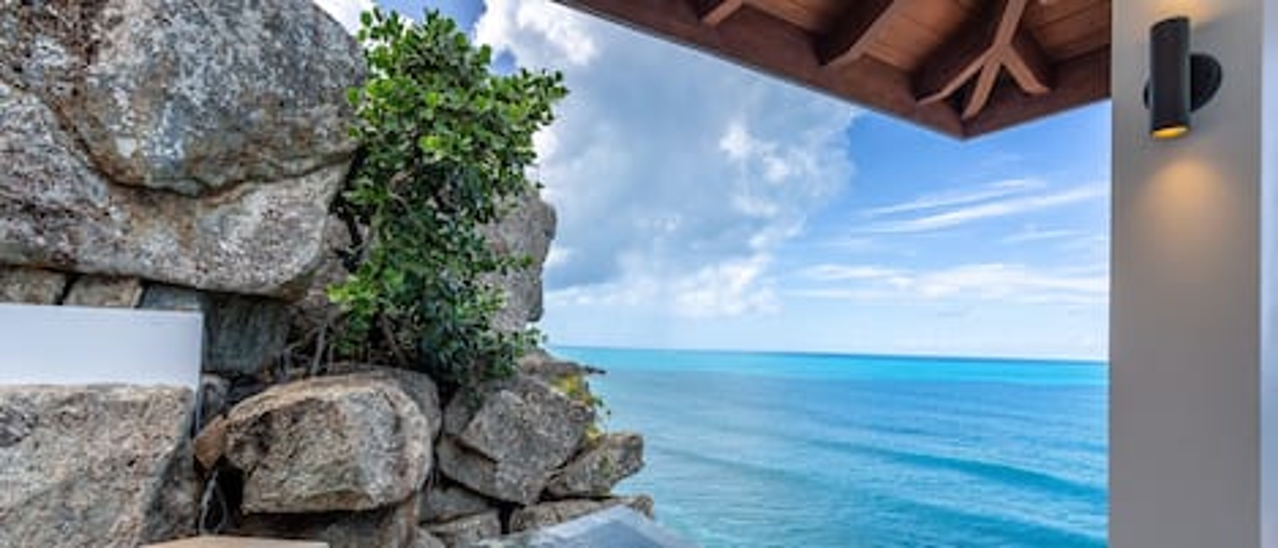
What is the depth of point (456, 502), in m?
2.691
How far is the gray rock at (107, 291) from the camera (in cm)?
184.4
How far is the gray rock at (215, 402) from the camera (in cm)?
212.1
